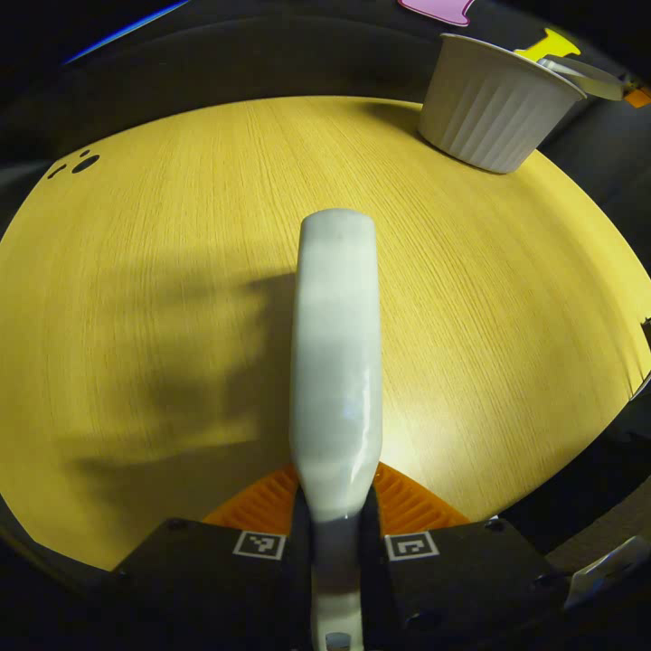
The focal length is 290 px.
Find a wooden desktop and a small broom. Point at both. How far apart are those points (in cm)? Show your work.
Wooden desktop: pixel (134, 298), depth ≈ 16.9 cm
Small broom: pixel (337, 353), depth ≈ 9.3 cm
Offset across the image ≈ 14.5 cm
Depth offset = 16.9 − 9.3 = 7.6 cm
Total distance = √(offset across the image² + depth offset²) = √(14.5² + 7.6²) = 16.4 cm
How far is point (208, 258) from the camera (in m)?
0.19
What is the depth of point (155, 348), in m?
0.16
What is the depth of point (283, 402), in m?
0.17
